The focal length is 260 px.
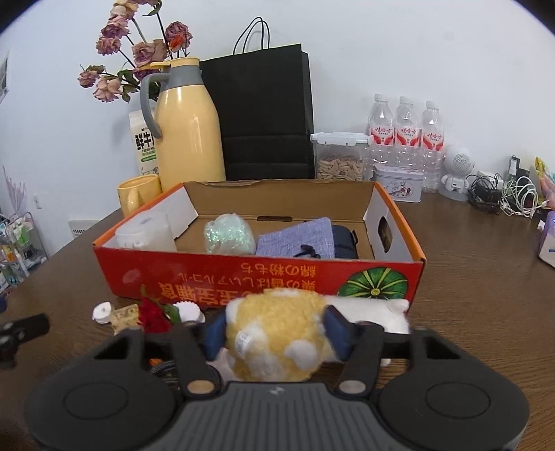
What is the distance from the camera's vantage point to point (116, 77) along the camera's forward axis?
42.5 centimetres

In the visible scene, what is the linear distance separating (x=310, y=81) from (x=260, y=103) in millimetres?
156

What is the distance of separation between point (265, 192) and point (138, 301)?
0.826ft

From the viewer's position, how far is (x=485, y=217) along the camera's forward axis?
425mm

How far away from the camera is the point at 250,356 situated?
10.7 cm

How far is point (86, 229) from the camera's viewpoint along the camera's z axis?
3.242 feet

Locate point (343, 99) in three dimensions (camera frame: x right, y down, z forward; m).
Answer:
(0.156, -0.362, 0.532)

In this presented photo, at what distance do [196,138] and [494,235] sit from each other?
0.59m

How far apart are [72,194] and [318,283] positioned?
1.27 m

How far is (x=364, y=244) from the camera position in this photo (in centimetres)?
34.5

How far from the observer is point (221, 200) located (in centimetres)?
42.6

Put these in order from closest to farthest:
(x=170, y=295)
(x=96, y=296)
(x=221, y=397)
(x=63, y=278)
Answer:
(x=221, y=397)
(x=170, y=295)
(x=96, y=296)
(x=63, y=278)

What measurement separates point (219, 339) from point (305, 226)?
23.8cm

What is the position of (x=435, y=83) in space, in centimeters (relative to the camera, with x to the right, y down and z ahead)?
(38.0, -40.5, 43.9)

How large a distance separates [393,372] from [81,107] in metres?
1.21

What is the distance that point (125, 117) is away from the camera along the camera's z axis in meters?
0.68

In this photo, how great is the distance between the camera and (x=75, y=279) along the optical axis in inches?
12.08

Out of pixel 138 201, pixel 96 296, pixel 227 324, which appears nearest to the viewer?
pixel 227 324

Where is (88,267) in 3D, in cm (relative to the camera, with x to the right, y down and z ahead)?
(-30.6, 2.7, 33.5)

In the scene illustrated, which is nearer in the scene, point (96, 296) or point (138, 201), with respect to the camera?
point (96, 296)

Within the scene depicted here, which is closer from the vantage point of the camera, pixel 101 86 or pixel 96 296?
pixel 96 296

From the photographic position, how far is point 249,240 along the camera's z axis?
12.26 inches

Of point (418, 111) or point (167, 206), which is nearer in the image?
point (167, 206)
